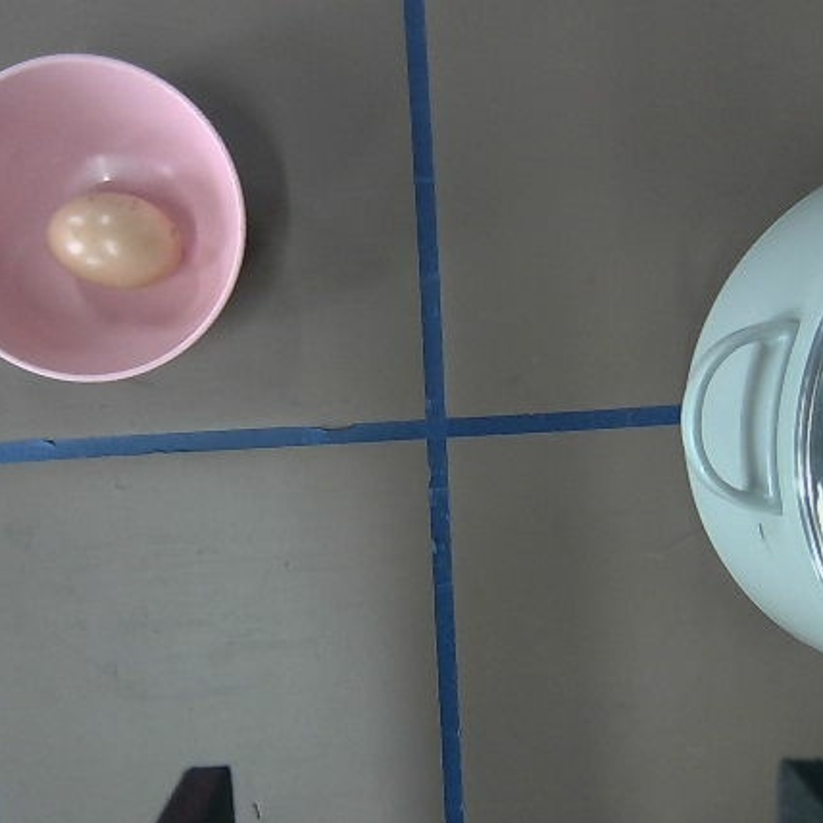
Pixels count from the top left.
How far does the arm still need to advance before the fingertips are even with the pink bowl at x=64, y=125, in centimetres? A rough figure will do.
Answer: Something like 25 cm.
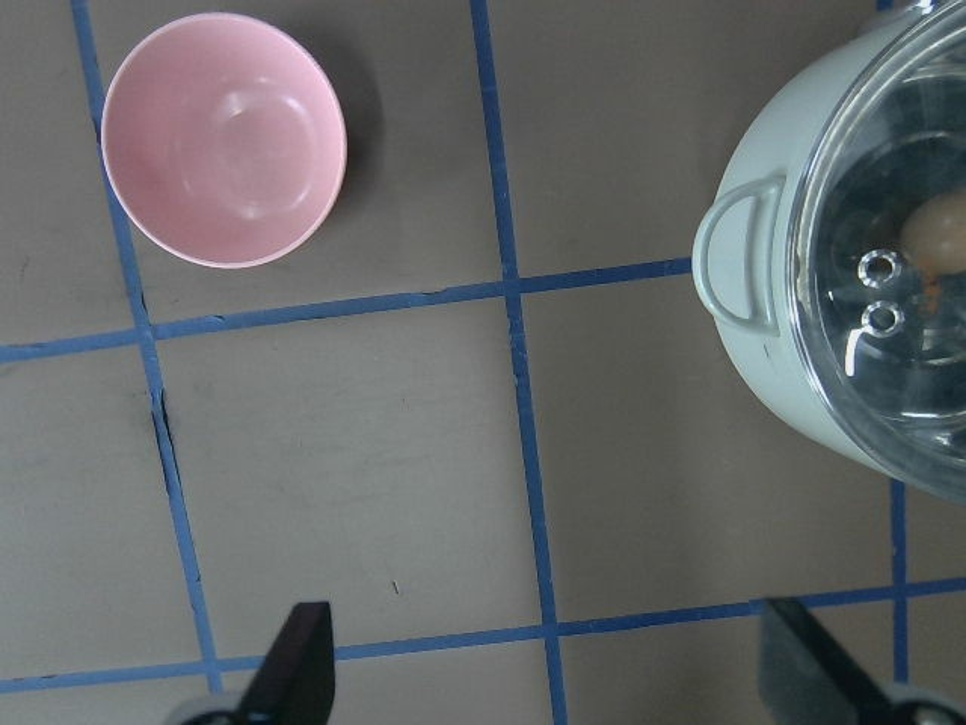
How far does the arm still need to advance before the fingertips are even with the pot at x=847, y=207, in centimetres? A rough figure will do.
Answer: Something like 25 cm.
